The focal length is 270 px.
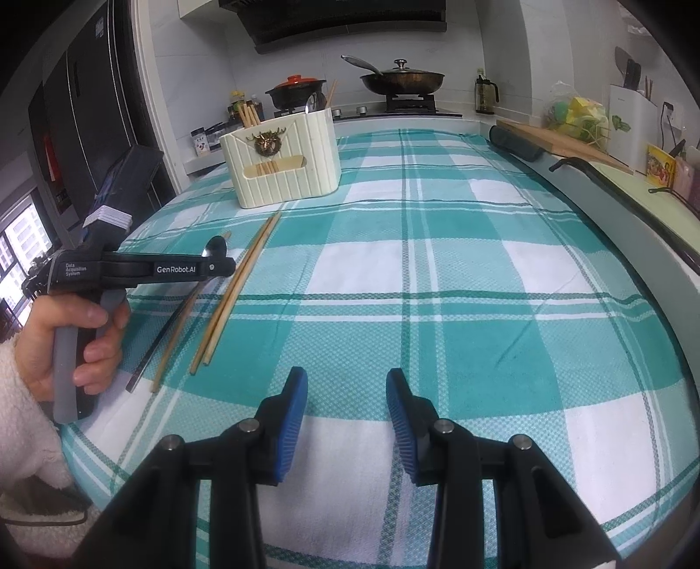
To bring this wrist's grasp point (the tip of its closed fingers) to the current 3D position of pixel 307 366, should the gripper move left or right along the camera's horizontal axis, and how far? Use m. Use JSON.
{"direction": "left", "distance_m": 0.024}

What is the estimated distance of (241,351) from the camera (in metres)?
0.177

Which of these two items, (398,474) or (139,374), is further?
(139,374)

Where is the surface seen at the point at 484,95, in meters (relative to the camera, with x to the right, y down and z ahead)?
(0.610, -0.905, 0.792)

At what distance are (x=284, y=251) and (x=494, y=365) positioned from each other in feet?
0.711

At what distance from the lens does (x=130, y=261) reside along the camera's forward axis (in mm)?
124

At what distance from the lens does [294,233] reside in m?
0.291

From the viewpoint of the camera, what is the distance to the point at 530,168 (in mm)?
391

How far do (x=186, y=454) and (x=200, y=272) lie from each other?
14.3cm

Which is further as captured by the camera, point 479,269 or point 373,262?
point 373,262

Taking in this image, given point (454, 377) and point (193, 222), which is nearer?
point (454, 377)

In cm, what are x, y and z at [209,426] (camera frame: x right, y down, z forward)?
(-8.2, 7.5, 13.5)

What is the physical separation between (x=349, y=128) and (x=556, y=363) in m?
0.779

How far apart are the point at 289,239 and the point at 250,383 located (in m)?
0.173

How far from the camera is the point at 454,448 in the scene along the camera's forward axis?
66 mm

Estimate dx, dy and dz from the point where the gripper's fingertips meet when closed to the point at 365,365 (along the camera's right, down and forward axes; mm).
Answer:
(11, 1, 27)

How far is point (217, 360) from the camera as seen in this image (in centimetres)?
17.3

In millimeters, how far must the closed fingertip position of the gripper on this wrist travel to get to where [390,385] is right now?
24

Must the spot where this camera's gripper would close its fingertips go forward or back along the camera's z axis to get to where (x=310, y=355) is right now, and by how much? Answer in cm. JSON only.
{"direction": "forward", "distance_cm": 3.9}

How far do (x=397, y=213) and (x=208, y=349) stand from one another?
0.238 metres

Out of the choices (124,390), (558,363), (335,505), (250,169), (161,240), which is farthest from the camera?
(161,240)

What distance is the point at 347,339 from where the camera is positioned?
17.3 cm

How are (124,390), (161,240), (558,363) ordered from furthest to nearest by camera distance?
(161,240) → (124,390) → (558,363)

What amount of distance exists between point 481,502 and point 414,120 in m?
0.827

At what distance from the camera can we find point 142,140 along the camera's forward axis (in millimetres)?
640

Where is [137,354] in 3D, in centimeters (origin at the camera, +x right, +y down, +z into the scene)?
(-18.8, 4.7, 18.7)

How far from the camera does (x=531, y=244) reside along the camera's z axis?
0.218 meters
